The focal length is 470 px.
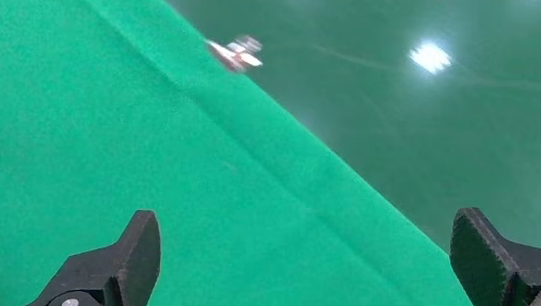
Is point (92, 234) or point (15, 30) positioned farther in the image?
point (15, 30)

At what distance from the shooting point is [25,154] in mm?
590

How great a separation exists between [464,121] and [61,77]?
0.539 metres

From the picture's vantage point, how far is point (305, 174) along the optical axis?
537mm

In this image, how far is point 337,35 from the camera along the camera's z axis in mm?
663

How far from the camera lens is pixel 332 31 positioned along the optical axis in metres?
0.668

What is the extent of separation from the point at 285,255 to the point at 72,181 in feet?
0.902

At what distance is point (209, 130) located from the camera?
0.586 metres

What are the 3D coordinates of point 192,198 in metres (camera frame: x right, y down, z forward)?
(-0.089, 0.053, 0.532)

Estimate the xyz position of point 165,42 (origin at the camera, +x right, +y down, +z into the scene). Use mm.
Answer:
(-150, -158, 687)

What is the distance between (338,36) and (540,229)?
1.173 ft

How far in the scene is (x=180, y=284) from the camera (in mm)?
474

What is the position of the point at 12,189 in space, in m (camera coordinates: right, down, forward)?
(-0.311, 0.044, 0.561)

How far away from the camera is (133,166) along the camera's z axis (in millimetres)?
564

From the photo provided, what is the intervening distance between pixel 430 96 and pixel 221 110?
26.3cm

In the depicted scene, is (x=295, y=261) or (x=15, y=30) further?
(x=15, y=30)

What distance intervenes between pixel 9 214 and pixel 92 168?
0.350 ft

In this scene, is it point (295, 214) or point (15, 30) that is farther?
point (15, 30)

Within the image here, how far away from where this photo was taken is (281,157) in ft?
1.816

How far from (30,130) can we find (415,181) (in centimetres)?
48.8

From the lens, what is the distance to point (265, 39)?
0.670 meters
